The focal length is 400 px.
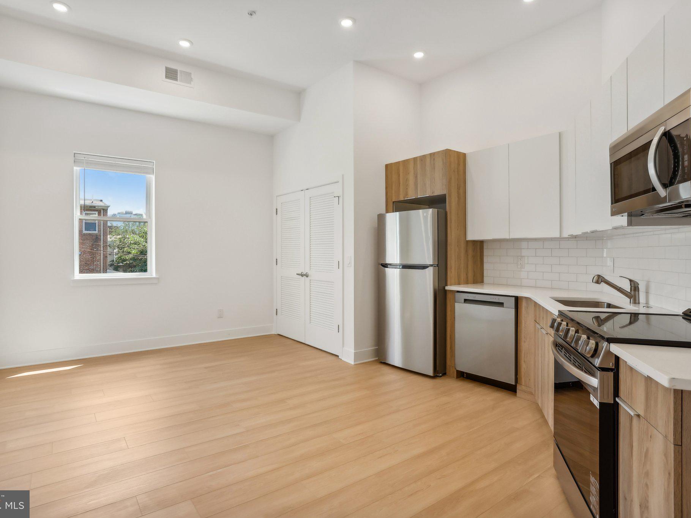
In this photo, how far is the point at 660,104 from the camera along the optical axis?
184 cm

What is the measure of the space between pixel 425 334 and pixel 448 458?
162 cm

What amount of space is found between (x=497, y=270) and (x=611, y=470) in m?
2.84

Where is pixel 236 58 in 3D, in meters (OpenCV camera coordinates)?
(-1.20, -2.19, 4.32)

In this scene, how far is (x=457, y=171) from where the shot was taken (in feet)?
13.1

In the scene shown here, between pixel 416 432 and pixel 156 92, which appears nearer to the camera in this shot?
pixel 416 432

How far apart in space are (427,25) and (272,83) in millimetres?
2090

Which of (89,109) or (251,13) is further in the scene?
(89,109)

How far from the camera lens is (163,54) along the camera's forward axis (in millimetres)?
4199

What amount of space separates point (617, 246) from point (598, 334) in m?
1.87

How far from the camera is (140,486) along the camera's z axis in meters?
2.00

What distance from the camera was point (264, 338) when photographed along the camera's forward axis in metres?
5.58

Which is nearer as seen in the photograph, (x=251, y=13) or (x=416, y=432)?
(x=416, y=432)

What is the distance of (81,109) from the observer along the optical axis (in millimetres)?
4449

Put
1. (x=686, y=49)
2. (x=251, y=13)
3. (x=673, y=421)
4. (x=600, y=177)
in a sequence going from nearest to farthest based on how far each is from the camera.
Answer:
(x=673, y=421)
(x=686, y=49)
(x=600, y=177)
(x=251, y=13)

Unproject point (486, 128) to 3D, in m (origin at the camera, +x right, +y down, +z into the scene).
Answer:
(1.49, -1.39, 4.29)

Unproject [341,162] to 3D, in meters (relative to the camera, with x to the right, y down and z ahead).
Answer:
(-0.05, -1.09, 4.53)

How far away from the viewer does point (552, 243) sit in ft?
12.2

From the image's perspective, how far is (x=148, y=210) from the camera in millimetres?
4975

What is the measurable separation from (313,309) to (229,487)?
10.1 feet

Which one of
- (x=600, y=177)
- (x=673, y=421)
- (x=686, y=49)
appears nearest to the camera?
(x=673, y=421)

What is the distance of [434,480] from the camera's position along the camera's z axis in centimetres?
210

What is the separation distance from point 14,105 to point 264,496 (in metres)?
4.67
